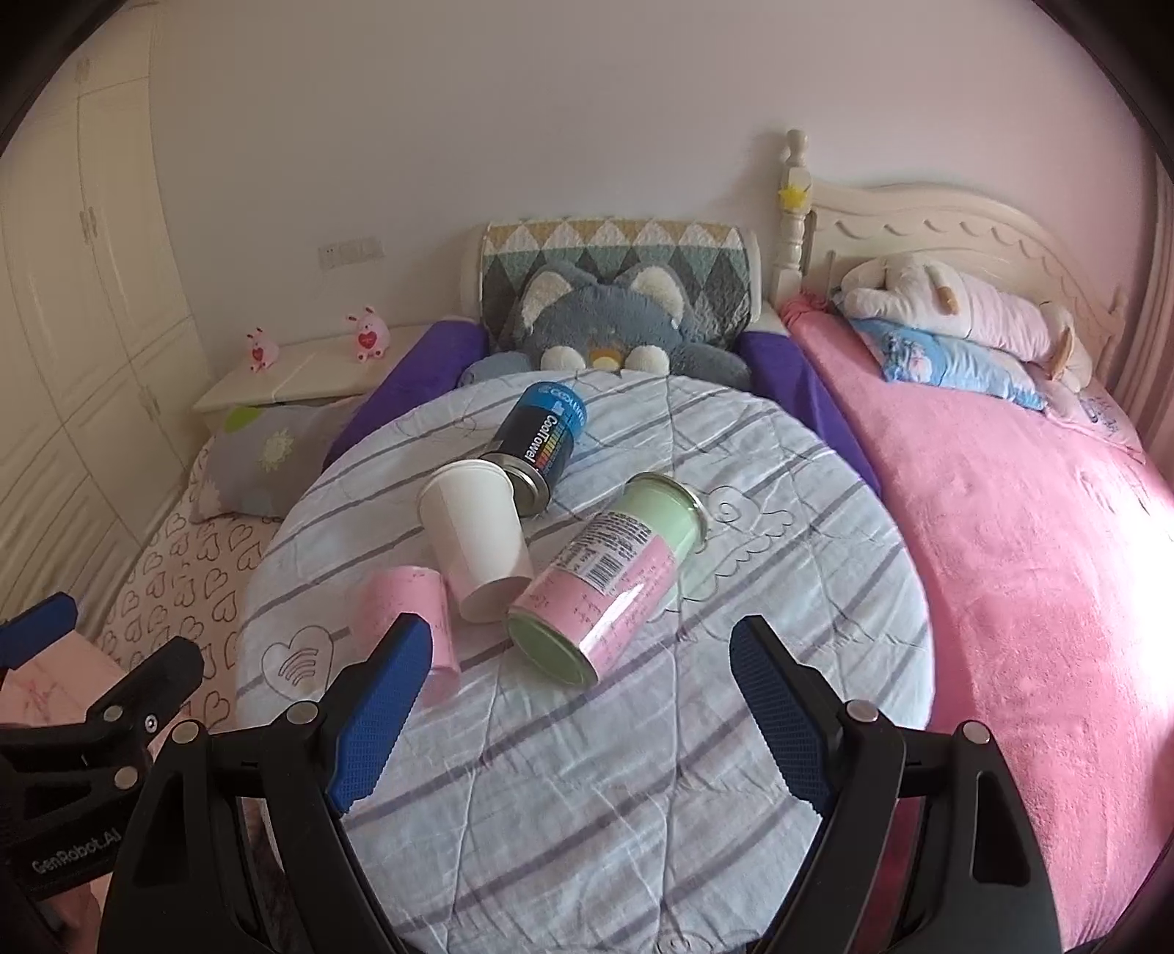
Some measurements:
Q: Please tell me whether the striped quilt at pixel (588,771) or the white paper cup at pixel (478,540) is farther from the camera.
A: the white paper cup
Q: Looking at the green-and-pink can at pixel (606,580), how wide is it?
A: 6.4 cm
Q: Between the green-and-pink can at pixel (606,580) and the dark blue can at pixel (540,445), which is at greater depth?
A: the dark blue can
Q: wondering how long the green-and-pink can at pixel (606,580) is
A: 14.7 cm
